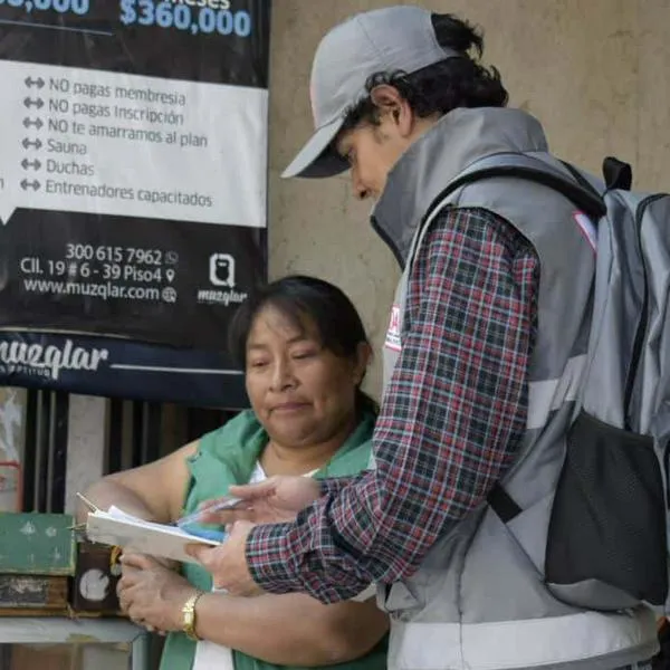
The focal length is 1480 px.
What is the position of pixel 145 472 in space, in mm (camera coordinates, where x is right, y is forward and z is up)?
(-412, 3211, -300)

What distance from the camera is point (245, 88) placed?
4168mm

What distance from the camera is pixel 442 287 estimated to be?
1.93 m

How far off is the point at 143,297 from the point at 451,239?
223 centimetres

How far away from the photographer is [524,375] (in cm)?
193

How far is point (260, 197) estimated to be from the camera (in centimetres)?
414

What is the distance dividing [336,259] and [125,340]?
35.9 inches

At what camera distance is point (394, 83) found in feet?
7.20

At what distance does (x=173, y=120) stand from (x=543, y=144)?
2.10m

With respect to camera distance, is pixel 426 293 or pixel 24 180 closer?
pixel 426 293

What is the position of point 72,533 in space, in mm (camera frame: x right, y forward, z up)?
(-574, 3219, -432)

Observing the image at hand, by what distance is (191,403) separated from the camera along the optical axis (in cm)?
409

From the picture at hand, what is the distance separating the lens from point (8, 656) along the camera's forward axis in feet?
10.8

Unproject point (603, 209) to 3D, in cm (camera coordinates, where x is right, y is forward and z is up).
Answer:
(37, 205, 17)

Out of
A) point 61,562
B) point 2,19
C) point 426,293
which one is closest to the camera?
point 426,293

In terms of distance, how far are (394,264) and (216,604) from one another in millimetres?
2083

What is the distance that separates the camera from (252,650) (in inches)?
107

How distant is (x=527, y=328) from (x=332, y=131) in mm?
506

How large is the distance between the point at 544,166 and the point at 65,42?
2.32m

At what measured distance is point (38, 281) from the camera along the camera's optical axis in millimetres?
3988

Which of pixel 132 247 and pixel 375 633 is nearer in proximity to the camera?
pixel 375 633

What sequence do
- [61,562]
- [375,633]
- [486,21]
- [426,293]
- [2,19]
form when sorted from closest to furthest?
1. [426,293]
2. [375,633]
3. [61,562]
4. [2,19]
5. [486,21]

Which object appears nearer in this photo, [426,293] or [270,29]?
[426,293]
